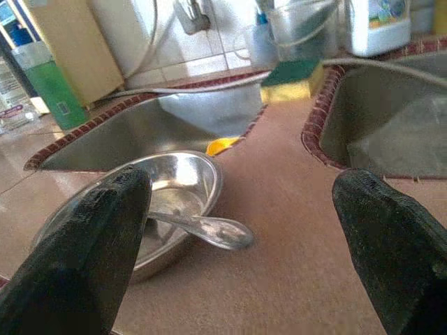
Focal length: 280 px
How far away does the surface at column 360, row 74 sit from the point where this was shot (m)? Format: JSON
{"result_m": 0.425}

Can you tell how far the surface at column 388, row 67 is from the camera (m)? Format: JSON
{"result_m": 0.403}

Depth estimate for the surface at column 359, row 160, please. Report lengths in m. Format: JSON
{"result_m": 0.370}

